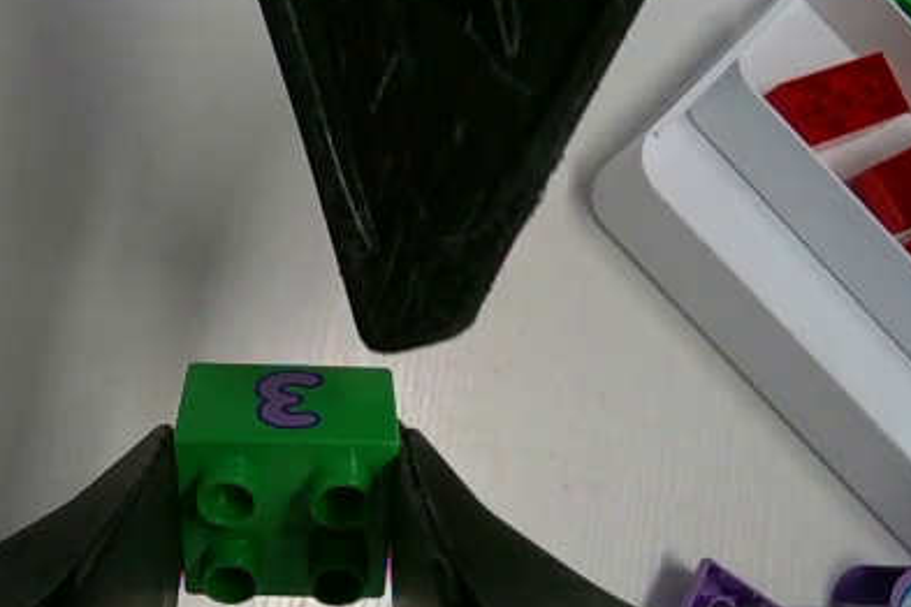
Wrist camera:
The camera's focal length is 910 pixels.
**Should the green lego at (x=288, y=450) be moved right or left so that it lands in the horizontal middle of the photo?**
Right

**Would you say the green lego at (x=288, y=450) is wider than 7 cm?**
No

